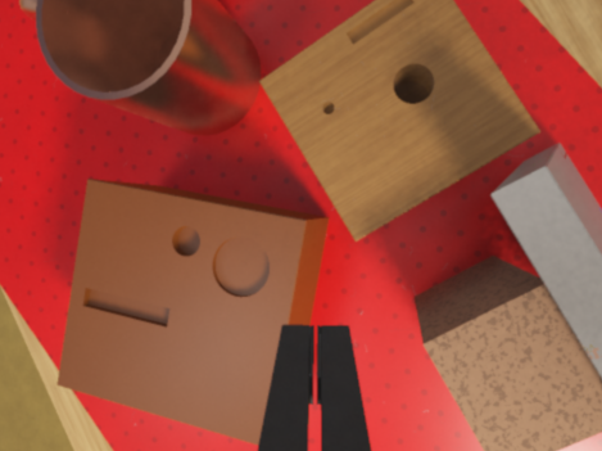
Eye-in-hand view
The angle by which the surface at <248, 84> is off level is 90°.
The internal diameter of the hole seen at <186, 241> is 1.4 centimeters.
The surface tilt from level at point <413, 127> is 0°.
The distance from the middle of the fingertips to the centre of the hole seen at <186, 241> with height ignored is 7.6 centimeters.
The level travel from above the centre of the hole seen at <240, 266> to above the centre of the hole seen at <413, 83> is 11.4 centimeters.
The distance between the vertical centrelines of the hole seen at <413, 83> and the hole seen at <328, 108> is 4.0 centimeters.
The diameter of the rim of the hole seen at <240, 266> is 2.7 centimeters.
